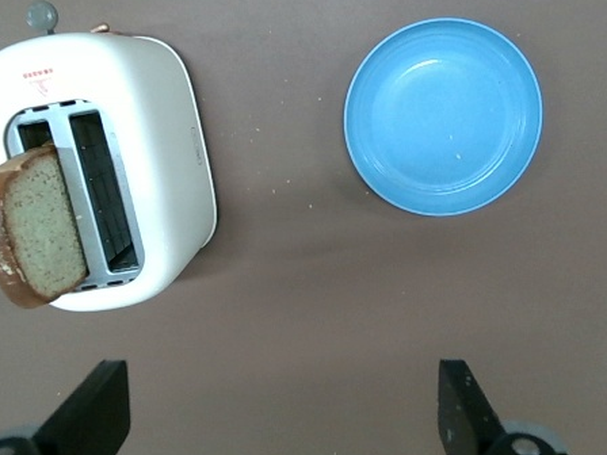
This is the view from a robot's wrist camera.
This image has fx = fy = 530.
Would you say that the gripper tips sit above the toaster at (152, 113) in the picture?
no
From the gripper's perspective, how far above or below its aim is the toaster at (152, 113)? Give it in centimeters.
8.7 centimeters up
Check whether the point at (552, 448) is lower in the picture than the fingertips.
yes
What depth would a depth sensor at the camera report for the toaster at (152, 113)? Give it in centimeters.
42.0 centimeters
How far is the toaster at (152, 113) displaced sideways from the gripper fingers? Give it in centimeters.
12.3 centimeters left
